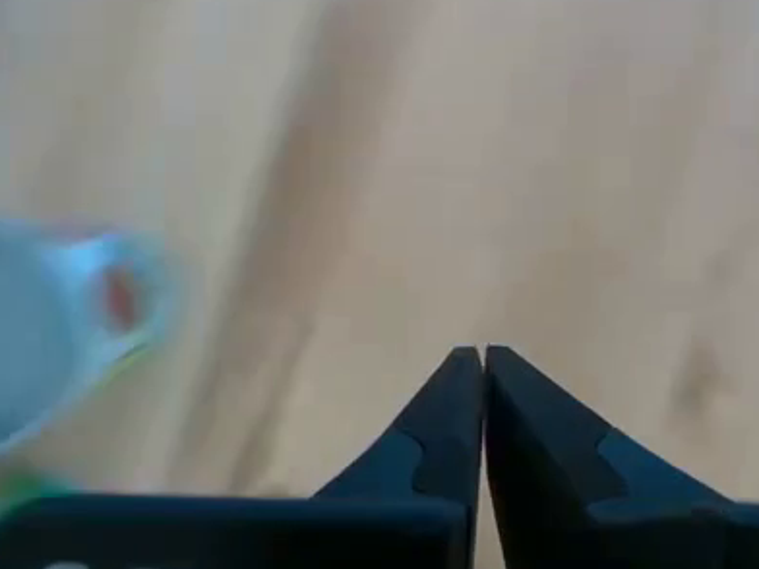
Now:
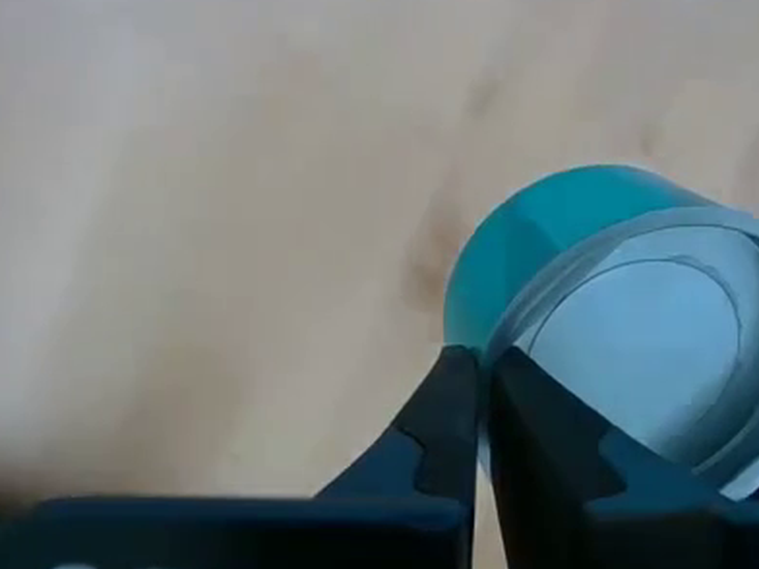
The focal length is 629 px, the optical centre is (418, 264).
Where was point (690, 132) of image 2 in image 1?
out of view
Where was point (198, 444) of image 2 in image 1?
hidden
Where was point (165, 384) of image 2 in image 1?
hidden
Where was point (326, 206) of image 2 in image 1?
[618, 347]
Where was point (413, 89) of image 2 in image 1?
[673, 261]
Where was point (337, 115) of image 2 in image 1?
[624, 283]
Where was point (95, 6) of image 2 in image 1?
[464, 224]
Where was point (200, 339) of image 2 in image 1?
hidden
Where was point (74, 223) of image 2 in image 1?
hidden
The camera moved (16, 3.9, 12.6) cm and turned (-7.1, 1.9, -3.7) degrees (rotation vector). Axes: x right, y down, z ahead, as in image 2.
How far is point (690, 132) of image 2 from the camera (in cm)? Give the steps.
Match in image 1: out of view, so can't triangulate
Estimated depth ≈ 31.5 cm
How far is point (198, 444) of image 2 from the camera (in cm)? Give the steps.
Match in image 1: hidden, so can't triangulate
Estimated depth ≈ 30.8 cm
